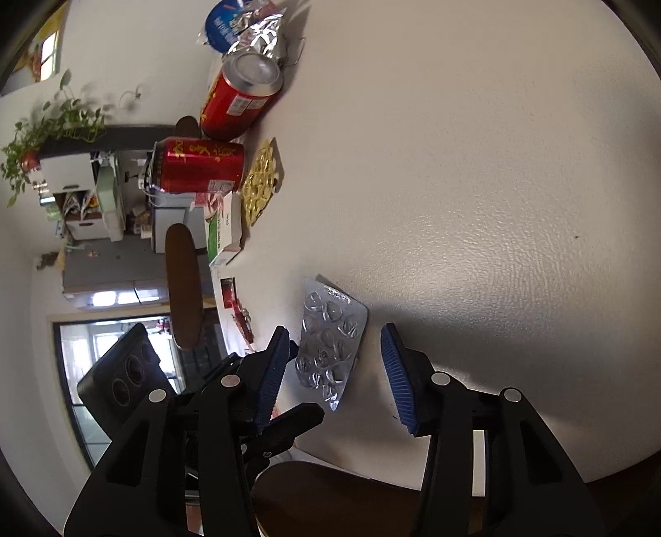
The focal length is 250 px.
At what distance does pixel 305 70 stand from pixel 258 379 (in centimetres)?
22.9

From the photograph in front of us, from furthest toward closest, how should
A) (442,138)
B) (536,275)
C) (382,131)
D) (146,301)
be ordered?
(146,301) → (382,131) → (442,138) → (536,275)

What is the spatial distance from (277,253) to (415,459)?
0.19 metres

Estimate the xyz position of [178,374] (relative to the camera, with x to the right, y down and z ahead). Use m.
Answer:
(-2.295, 1.535, 2.984)

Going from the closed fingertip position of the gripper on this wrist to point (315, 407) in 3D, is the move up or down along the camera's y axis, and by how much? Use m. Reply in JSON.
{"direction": "down", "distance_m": 0.040}

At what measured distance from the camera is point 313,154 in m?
0.17

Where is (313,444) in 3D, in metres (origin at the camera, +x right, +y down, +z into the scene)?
(-0.020, 0.165, 0.198)

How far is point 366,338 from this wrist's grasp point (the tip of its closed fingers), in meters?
0.02

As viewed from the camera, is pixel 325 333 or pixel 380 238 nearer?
pixel 380 238

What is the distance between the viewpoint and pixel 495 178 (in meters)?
0.08

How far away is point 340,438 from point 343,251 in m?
0.14

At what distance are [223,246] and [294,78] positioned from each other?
19.5 cm

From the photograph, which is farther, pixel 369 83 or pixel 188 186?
pixel 188 186

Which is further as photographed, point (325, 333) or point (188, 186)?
point (188, 186)

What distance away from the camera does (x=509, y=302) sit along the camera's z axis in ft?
0.25

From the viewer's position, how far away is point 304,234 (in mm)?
179

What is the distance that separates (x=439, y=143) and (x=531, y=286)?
0.230ft

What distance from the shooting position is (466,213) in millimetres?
89

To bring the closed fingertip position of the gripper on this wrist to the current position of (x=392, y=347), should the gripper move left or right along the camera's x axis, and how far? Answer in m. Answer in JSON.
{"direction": "right", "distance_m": 0.023}

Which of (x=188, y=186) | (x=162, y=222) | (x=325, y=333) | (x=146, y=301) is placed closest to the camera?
(x=325, y=333)

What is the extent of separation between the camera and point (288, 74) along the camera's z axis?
0.627ft

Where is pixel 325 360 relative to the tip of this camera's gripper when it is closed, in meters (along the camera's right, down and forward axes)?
(-0.007, 0.027, 0.039)

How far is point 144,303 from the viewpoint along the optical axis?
1874 millimetres

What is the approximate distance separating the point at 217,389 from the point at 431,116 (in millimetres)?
137

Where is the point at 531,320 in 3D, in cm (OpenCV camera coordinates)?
(7.1, 1.9, 7.0)

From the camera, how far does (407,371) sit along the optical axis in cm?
7.9

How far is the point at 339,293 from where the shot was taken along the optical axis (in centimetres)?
15.2
